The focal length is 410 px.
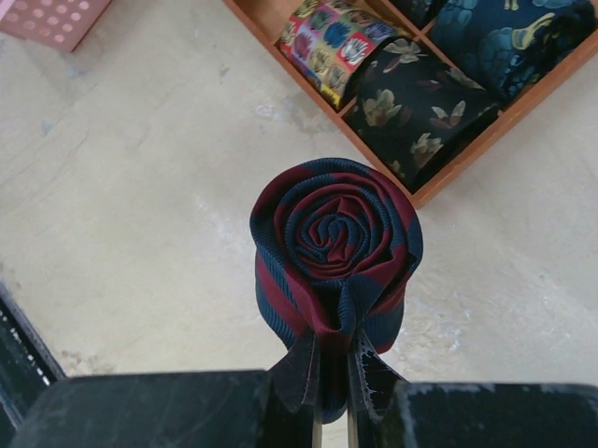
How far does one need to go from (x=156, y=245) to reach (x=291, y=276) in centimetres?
33.2

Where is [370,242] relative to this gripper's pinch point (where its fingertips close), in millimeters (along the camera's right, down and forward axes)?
(13, -31, 1)

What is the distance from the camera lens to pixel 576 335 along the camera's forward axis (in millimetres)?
286

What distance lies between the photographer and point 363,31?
0.28 meters

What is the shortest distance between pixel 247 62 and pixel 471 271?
0.28 meters

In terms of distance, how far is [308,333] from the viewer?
5.12 inches

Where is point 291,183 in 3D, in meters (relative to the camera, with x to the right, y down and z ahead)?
(-0.002, -0.015, 0.155)

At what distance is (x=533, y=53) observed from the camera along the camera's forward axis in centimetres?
23.8

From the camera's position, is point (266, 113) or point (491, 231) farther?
point (266, 113)

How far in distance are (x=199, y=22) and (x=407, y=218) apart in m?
0.36

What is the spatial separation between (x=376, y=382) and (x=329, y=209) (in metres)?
0.08

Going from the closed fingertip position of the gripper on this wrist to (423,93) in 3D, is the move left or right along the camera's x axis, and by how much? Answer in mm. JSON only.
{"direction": "right", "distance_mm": 64}

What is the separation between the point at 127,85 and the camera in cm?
45.0

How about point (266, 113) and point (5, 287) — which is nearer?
point (266, 113)

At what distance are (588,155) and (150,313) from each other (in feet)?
1.40

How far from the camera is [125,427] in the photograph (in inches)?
1.24

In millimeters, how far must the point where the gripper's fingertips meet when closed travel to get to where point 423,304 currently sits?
210

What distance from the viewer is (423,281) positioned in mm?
331

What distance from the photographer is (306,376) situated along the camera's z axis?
9.2 cm

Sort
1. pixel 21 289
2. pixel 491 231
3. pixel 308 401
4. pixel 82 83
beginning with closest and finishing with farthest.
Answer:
pixel 308 401 < pixel 491 231 < pixel 82 83 < pixel 21 289

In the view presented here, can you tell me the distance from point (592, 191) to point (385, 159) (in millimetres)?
161

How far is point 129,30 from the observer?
0.45 metres

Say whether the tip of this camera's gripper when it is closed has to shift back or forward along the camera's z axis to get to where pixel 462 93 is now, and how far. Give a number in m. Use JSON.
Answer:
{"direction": "forward", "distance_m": 0.099}

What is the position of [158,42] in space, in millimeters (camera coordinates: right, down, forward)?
(-143, -187, 435)

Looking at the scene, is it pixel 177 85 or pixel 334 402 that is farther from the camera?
pixel 177 85

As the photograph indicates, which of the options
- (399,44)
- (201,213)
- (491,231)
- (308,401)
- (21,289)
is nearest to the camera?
(308,401)

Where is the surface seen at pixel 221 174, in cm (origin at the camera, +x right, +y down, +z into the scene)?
(-7.4, -4.9, 40.6)
